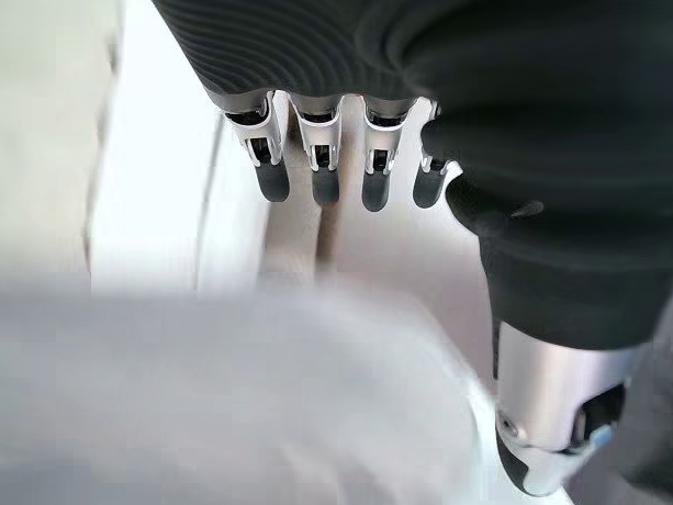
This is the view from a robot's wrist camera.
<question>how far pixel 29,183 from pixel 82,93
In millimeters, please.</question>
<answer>About 151 mm.</answer>
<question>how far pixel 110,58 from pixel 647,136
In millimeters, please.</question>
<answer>About 674 mm.</answer>
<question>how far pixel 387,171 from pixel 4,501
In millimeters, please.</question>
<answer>About 219 mm.</answer>
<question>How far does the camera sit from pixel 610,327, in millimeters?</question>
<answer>About 59 mm.</answer>
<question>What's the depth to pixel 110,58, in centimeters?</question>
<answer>About 54.3 cm.</answer>
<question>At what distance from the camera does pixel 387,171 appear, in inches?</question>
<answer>About 7.2 in.</answer>
